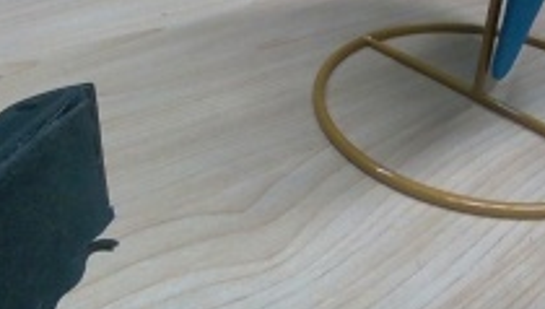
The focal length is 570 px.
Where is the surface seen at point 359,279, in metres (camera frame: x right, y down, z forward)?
(0.029, 0.041, 0.191)

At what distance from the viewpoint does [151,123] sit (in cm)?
26.4

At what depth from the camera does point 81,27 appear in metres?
0.34

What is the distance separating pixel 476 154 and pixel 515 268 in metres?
0.06

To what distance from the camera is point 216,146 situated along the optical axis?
0.25 m

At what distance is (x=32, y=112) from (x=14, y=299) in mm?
26

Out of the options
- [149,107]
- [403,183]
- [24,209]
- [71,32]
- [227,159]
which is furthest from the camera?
[71,32]

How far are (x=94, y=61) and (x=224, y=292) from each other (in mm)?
174

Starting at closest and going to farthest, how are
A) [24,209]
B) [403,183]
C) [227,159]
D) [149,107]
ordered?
[24,209] < [403,183] < [227,159] < [149,107]

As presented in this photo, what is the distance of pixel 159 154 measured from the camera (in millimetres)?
247

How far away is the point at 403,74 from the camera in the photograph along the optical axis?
29.1cm

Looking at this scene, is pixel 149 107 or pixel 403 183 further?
pixel 149 107

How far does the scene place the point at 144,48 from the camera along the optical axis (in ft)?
1.06

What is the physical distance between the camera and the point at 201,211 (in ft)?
0.72

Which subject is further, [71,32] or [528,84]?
[71,32]

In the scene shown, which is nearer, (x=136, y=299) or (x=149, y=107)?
(x=136, y=299)

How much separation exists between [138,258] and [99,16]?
204mm

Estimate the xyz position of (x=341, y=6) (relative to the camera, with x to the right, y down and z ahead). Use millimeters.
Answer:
(45, -97, 360)

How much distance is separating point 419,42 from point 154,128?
15.8cm

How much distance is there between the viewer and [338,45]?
31.9 cm

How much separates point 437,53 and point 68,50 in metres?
0.21

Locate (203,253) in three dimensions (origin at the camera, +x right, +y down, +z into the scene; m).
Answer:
(-0.023, 0.034, 0.203)

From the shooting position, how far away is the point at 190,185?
0.23 m
